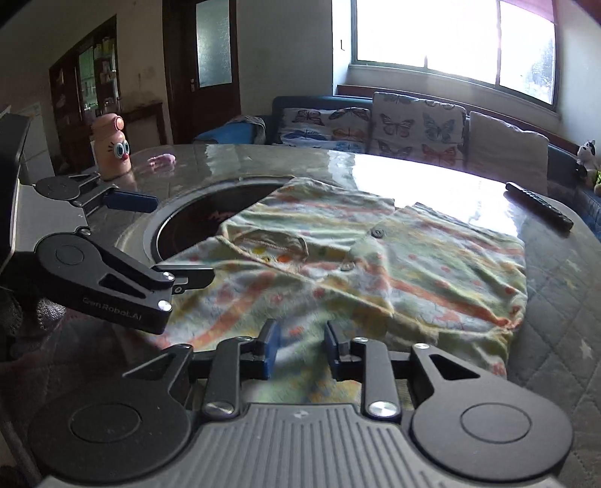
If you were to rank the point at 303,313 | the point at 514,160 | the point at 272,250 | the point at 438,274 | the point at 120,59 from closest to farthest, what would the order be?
the point at 303,313 → the point at 438,274 → the point at 272,250 → the point at 514,160 → the point at 120,59

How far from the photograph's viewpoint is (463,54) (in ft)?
5.488

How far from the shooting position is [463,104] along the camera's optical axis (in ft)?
5.700

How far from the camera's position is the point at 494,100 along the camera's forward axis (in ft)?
5.562

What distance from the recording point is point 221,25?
186.8 cm

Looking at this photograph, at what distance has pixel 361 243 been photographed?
263 mm

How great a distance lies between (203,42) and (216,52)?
20.8 centimetres

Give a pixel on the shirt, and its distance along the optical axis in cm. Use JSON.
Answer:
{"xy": [375, 262], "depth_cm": 23.8}

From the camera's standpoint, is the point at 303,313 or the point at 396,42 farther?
the point at 396,42

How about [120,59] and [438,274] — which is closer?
[438,274]

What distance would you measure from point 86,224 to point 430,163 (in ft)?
5.615

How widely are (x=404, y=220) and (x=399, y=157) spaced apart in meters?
1.438

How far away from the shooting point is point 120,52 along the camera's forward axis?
76.14 inches

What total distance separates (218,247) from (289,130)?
167.4 cm

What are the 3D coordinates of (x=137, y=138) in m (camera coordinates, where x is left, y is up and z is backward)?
(1.767, 1.321, -2.456)

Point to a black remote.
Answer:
[539,204]

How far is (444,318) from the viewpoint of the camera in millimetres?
186

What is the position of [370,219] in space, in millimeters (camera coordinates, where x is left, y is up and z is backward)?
(-82, 47, -315)

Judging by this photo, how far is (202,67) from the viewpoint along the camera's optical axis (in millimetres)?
2178
